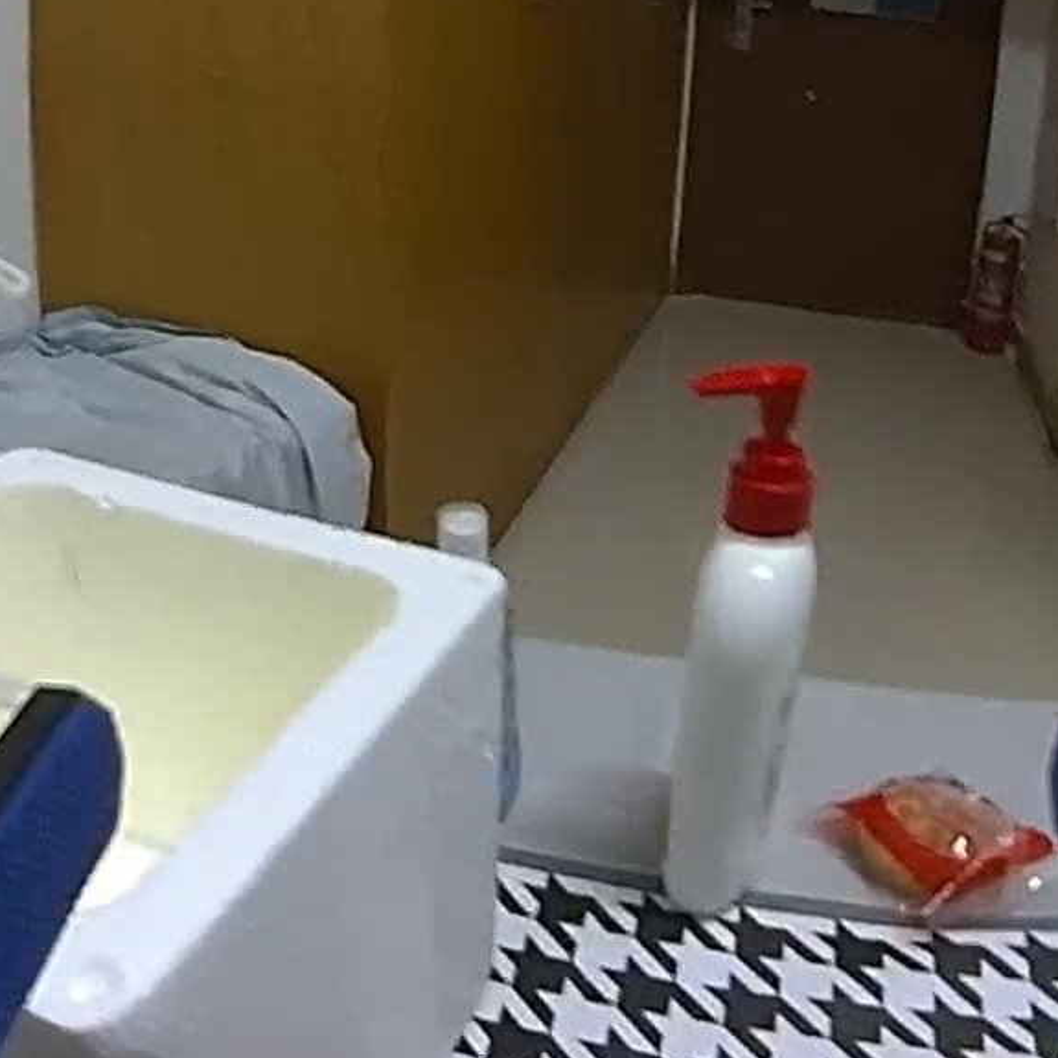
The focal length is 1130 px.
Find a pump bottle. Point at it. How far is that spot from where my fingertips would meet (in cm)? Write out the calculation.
Where the fingertips would meet: at (594, 684), depth ≈ 12.9 cm
Pump bottle: at (740, 652), depth ≈ 34.0 cm
Ahead = object depth - fingertip depth = 34.0 - 12.9 = 21.1 cm
Right of the fingertips ≈ 4.7 cm
Down from the fingertips ≈ 5.0 cm
Straight-line distance = sqrt(ahead^2 + right^2 + down^2) = sqrt(21.1^2 + 4.7^2 + 5.0^2) = 22.2 cm
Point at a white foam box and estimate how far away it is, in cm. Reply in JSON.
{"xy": [253, 873], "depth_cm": 18.0}
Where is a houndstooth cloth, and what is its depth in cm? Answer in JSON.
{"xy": [768, 1057], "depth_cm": 31.2}
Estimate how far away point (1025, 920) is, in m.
0.36
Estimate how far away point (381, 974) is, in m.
0.24
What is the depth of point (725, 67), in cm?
370.7
